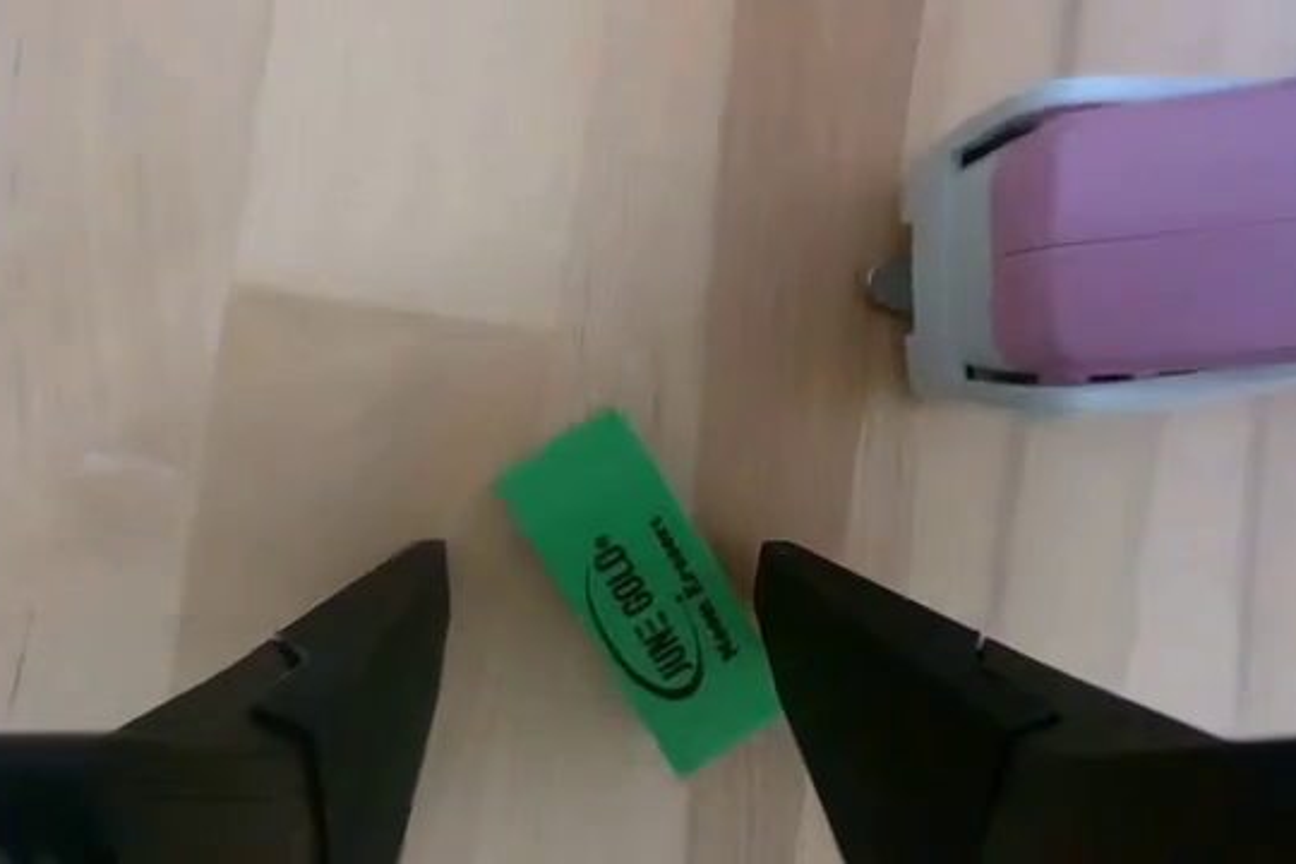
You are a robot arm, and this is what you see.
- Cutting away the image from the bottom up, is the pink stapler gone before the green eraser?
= no
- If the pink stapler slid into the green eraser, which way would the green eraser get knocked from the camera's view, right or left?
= left
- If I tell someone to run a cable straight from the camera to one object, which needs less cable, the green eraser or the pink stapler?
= the pink stapler
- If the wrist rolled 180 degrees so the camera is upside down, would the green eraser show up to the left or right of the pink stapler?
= right
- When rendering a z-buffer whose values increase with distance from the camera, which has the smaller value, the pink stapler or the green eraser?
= the pink stapler
